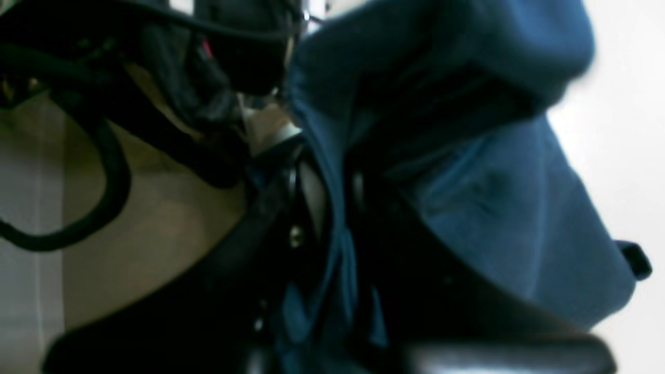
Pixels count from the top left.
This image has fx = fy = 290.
Seen from the camera, the surface at (574, 107) lies further off than the surface at (621, 323) by about 3.5 centimeters.
Seen from the camera, the surface at (615, 118) lies further off than the surface at (624, 336) by about 3.1 centimeters.
The range from the camera to the surface at (604, 65) is 20.5 centimeters.
As the crow flies, the surface at (621, 172) to the surface at (624, 336) is 10.3 centimeters.
The surface at (621, 172) is at a depth of 18.8 centimeters.
The estimated distance from the surface at (621, 323) to the surface at (615, 118) is 13.6 centimeters.
As the crow flies, the surface at (619, 33) to the surface at (604, 65) is 3.1 centimeters.
The surface at (619, 33) lies at roughly 20.9 centimeters from the camera.
